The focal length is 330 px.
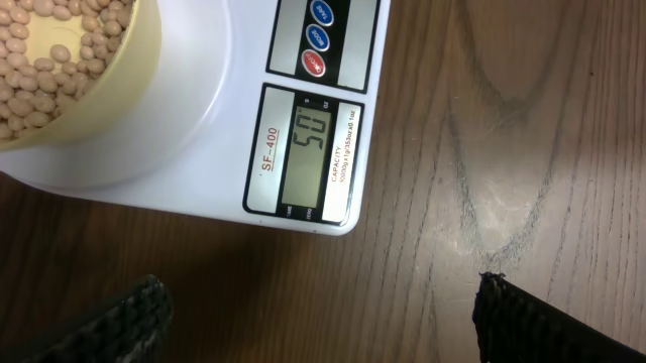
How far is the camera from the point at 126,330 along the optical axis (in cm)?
7.7

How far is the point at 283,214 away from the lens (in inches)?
6.67

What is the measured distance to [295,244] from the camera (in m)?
0.191

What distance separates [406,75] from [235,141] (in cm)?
11.3

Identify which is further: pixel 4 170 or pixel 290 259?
pixel 290 259

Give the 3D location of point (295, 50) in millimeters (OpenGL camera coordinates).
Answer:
(-16, 71, -176)

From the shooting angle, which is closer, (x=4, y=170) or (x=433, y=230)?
(x=4, y=170)

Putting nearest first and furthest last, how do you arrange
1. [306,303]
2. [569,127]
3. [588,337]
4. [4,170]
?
[588,337] < [4,170] < [306,303] < [569,127]

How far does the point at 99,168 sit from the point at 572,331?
0.172 meters

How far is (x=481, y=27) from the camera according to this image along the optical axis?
21.1 cm

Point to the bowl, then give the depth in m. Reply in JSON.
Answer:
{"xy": [144, 54], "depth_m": 0.125}

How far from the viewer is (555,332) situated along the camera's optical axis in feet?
0.217

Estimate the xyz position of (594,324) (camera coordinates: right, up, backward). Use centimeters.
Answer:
(16.7, -8.8, -20.1)

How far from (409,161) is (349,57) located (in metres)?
0.070

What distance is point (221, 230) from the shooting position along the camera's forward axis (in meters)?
0.188

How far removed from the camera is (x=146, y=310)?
0.282ft

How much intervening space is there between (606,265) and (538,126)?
97mm

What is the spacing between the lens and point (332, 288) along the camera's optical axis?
0.625ft
